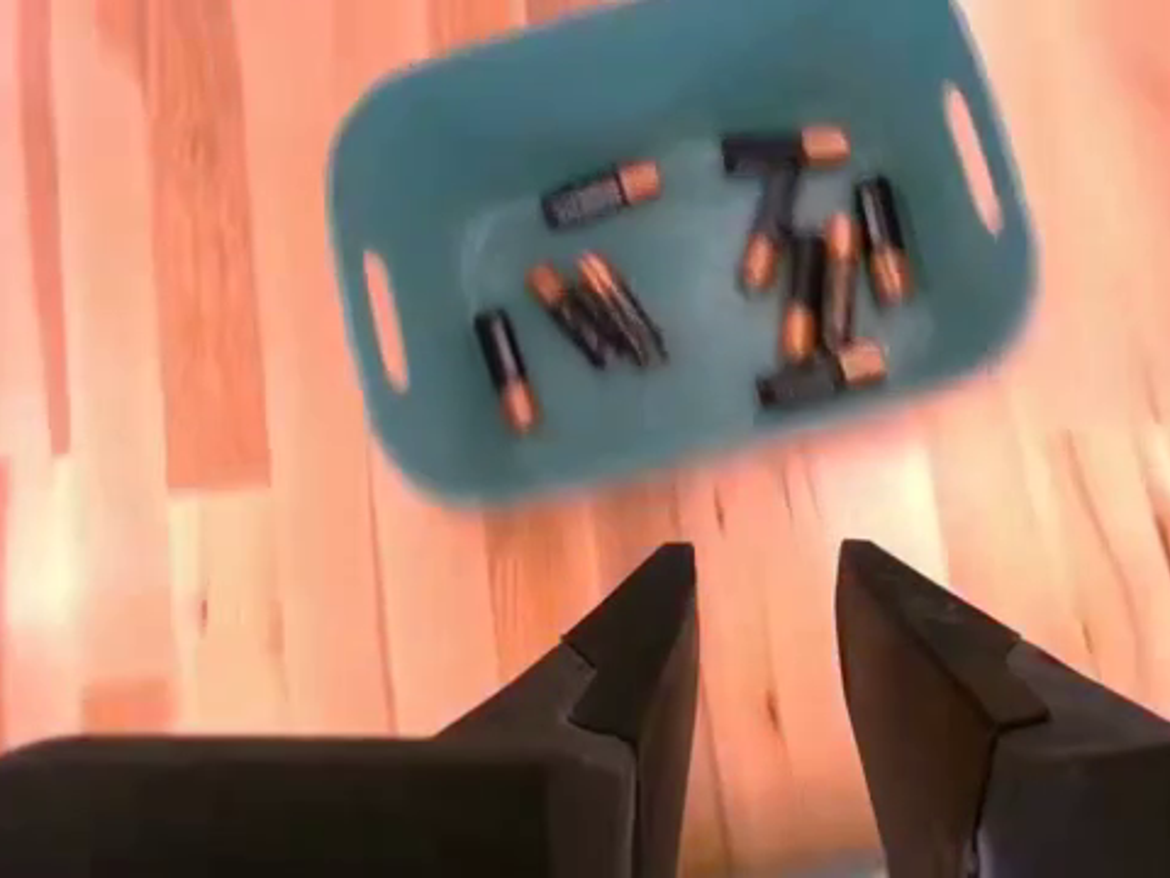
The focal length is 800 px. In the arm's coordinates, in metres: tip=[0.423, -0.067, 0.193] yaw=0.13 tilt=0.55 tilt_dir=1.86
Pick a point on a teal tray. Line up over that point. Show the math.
Teal tray: pixel (622, 84)
Spot straight below the gripper: (768, 593)
Offset right in the picture ≈ -0.048 m
Offset up in the picture ≈ 0.177 m
Picture right, in the arm's axes = (cos(yaw), sin(yaw)) = (cos(0.13), sin(0.13)) = (0.992, 0.130)
Picture up, in the arm's axes = (-sin(yaw), cos(yaw)) = (-0.130, 0.992)
Move = offset right × picture right + offset up × picture up = -0.048 × (0.992, 0.130) + 0.177 × (-0.130, 0.992) = (-0.071, 0.169) m
New position = tip + move = (0.423, -0.067) + (-0.071, 0.169) = (0.352, 0.102) m
Length of the move = √((-0.071)² + 0.169²) = 0.183 m
Lined up before the move (within 0.02 m)? 0.183 ≥ 0.02, so no
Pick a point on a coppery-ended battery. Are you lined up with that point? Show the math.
Coppery-ended battery: pixel (613, 191)
Spot straight below the gripper: (768, 593)
Offset right in the picture ≈ -0.057 m
Offset up in the picture ≈ 0.155 m
Picture right, in the arm's axes = (cos(yaw), sin(yaw)) = (cos(0.13), sin(0.13)) = (0.992, 0.130)
Picture up, in the arm's axes = (-sin(yaw), cos(yaw)) = (-0.130, 0.992)
Move = offset right × picture right + offset up × picture up = -0.057 × (0.992, 0.130) + 0.155 × (-0.130, 0.992) = (-0.077, 0.146) m
New position = tip + move = (0.423, -0.067) + (-0.077, 0.146) = (0.346, 0.079) m
Length of the move = √((-0.077)² + 0.146²) = 0.165 m
Lined up (within 0.02 m)? 0.165 ≥ 0.02, so no
